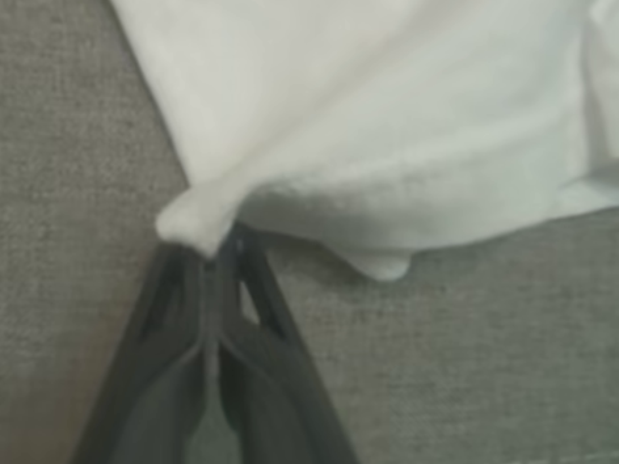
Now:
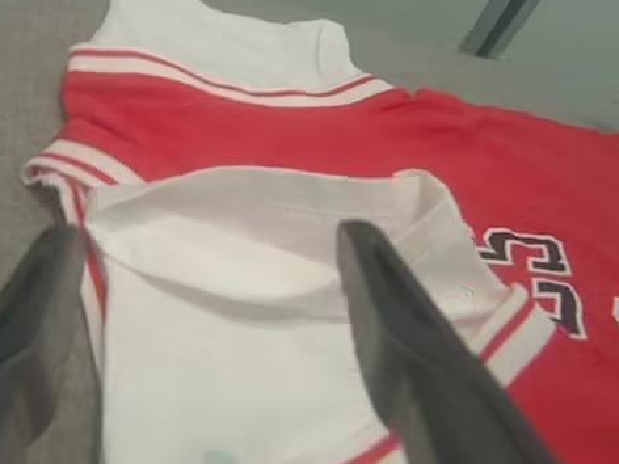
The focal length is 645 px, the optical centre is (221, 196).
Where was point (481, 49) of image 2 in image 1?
out of view
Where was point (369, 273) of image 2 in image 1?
on the gripper
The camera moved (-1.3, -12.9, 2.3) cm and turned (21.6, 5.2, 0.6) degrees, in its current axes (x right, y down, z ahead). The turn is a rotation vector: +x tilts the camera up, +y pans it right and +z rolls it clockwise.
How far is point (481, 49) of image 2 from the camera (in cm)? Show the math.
Match in image 1: out of view, so can't triangulate
Estimated depth ≈ 81.2 cm
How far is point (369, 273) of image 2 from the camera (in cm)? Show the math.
Match in image 1: it moves with the camera, so can't triangulate
Estimated depth ≈ 9.1 cm
